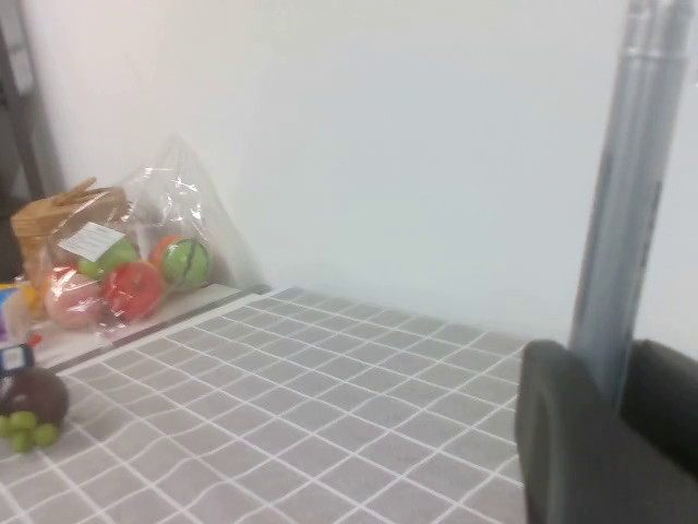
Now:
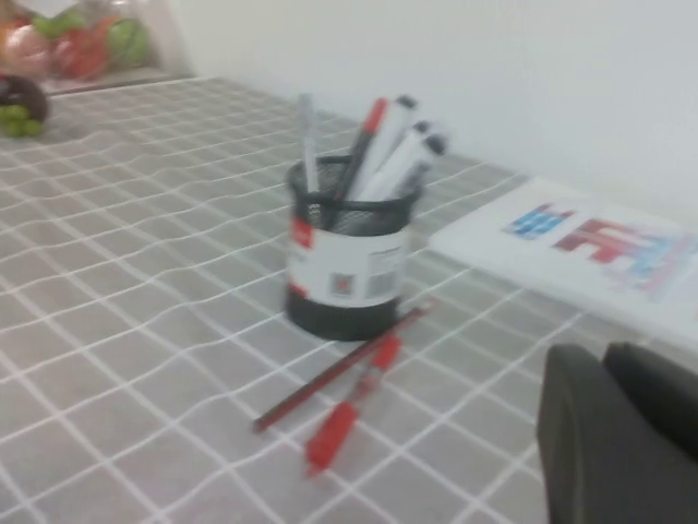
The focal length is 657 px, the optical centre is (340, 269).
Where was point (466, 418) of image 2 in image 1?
out of view
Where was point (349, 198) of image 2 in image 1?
out of view
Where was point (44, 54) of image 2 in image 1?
[89, 302]
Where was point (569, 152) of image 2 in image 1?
out of view
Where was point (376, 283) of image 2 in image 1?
out of view
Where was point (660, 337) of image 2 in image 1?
out of view
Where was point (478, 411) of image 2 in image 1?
out of view
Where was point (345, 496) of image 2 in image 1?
out of view
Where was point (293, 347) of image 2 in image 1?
out of view
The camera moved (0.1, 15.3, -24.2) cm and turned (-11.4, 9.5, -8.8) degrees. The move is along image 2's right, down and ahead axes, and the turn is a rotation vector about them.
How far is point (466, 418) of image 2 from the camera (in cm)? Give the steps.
In image 1: out of view, so can't triangulate
Depth ≈ 39.4 cm
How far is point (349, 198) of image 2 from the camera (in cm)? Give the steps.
In image 1: out of view, so can't triangulate
Depth ≈ 43.8 cm
